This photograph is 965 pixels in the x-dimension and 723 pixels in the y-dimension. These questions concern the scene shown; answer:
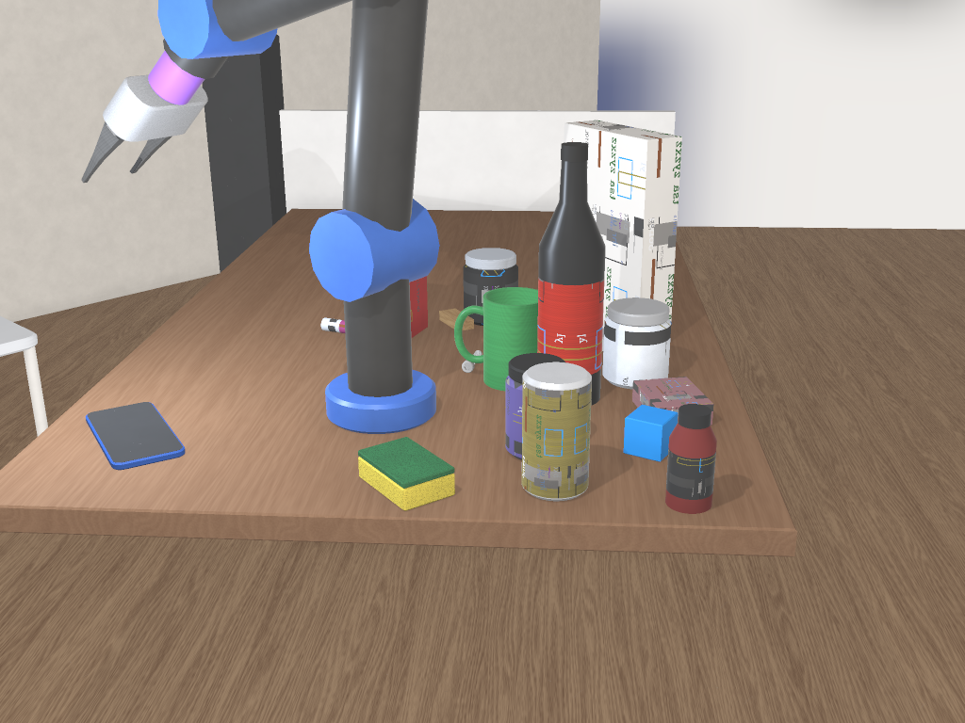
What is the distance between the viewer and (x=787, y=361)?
145.06 inches

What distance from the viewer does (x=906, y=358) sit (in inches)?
146.19

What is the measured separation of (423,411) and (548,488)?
0.738 ft

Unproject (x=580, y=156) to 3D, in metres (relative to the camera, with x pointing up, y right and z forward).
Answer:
(0.224, 0.108, 1.158)

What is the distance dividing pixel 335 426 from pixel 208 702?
104.2 centimetres

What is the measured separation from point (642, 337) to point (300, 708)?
3.665ft

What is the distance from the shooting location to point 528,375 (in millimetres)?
1003

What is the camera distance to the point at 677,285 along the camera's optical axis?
5.611ft

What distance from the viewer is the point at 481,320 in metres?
1.51

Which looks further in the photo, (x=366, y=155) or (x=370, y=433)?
(x=370, y=433)

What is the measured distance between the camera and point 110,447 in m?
1.12

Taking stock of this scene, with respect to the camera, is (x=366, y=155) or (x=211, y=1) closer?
(x=366, y=155)

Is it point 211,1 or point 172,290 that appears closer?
point 211,1

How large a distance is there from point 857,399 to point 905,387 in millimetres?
216

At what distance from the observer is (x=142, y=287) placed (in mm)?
4527

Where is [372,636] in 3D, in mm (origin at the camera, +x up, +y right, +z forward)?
(-569, -227, 2185)

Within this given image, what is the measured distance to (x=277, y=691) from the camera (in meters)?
2.02
